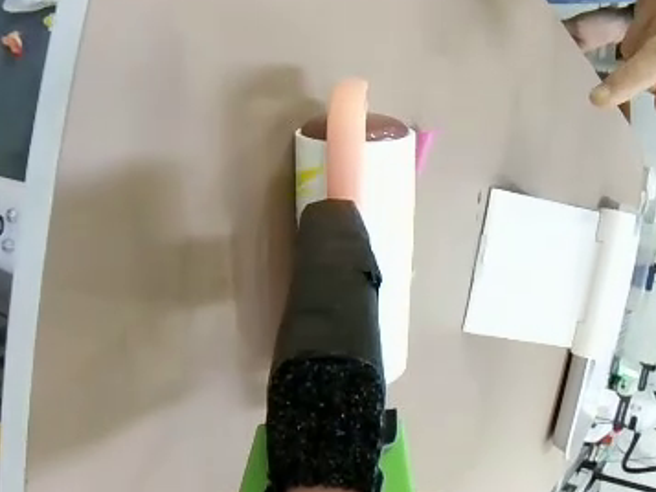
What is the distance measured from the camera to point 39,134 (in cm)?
16.9

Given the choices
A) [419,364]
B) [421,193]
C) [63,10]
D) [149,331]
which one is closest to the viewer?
[63,10]

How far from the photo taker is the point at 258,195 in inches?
9.55

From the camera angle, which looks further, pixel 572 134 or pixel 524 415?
pixel 524 415

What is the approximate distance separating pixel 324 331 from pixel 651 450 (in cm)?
231.5

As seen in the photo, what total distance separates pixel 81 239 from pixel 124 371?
0.048 meters

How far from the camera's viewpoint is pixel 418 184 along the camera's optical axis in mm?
355

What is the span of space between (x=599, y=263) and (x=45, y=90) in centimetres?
39.3

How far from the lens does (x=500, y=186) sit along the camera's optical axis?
18.47 inches

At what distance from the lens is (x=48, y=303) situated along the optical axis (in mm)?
173

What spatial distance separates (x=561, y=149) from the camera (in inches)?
23.80

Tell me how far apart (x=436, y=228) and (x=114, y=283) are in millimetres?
232

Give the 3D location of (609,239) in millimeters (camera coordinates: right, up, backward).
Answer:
(200, 6, -443)

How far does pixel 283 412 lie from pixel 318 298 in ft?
0.089

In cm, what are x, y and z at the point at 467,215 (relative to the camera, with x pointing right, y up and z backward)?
(9.1, 2.0, -42.4)

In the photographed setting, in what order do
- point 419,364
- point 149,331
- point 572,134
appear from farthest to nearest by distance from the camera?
1. point 572,134
2. point 419,364
3. point 149,331

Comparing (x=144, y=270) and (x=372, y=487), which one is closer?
(x=372, y=487)

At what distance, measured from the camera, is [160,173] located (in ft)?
0.660

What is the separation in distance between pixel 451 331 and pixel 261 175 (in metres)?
0.241

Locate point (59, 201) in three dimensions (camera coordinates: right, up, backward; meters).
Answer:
(-0.073, 0.013, -0.170)

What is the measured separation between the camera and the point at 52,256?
0.562 ft

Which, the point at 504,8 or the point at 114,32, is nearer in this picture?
the point at 114,32

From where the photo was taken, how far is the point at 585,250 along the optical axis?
0.453 meters
